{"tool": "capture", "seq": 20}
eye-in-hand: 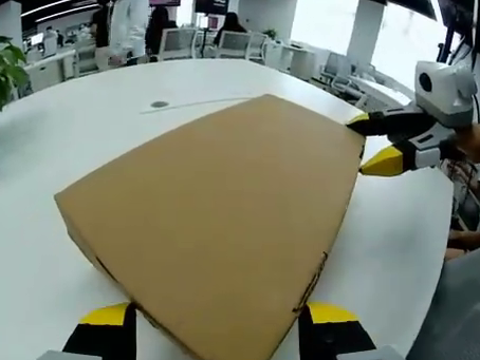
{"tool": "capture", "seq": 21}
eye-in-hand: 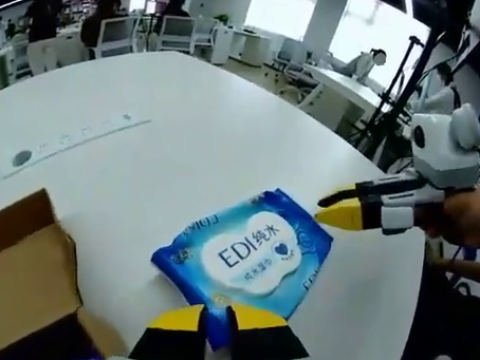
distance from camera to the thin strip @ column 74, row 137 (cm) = 30.0
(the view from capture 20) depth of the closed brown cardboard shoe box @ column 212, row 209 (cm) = 11.8
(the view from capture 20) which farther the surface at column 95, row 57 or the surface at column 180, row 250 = surface at column 95, row 57
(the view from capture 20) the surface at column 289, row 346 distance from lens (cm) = 14.1
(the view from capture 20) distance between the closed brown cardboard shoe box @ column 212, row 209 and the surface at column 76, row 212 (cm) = 7.8
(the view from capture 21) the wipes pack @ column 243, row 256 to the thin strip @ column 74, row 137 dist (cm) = 33.6
